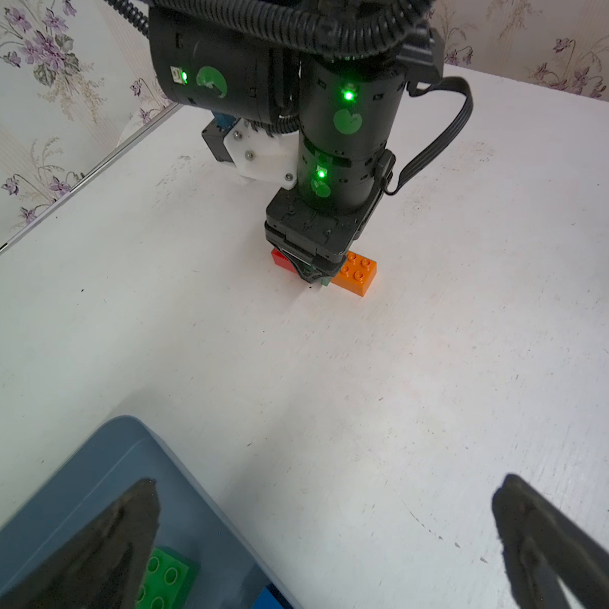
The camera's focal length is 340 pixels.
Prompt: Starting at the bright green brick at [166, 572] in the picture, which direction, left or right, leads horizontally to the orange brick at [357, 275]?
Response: Right

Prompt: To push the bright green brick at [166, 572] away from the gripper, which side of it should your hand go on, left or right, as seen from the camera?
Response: Right

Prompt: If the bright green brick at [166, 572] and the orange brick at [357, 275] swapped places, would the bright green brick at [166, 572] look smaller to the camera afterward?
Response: Yes

